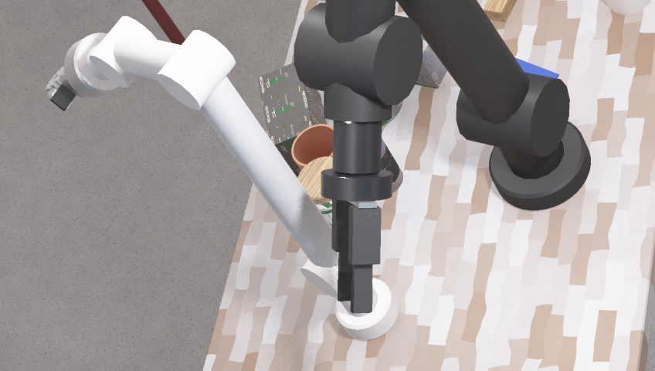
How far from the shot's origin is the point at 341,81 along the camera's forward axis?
1.901m

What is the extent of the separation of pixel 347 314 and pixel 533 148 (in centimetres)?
31.5

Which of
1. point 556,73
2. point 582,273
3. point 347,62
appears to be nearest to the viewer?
point 347,62

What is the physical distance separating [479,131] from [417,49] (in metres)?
0.263

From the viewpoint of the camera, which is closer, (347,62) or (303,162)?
(347,62)

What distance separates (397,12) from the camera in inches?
99.58

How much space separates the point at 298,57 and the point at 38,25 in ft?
7.366

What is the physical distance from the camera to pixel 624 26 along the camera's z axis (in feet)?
7.739

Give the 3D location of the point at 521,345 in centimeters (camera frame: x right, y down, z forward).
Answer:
(23.3, 19.2, 214.2)

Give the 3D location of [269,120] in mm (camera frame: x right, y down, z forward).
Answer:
(-77, -86, 2392)

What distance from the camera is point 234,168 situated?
3.592m

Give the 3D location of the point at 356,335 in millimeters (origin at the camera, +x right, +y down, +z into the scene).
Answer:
(36, 187, 2226)

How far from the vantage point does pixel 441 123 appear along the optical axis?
2.385 m

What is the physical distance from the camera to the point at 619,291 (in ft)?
7.000

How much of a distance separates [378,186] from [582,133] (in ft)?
1.506

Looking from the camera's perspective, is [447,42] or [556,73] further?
[556,73]

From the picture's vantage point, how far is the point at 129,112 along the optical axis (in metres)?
3.795

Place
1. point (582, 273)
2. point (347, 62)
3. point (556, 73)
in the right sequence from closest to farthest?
point (347, 62) → point (582, 273) → point (556, 73)

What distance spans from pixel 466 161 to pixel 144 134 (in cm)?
151.9

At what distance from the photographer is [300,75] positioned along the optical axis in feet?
6.346

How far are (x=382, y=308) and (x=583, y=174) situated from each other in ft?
0.990

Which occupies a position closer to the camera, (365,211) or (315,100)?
(365,211)

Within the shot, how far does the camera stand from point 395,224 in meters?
2.318
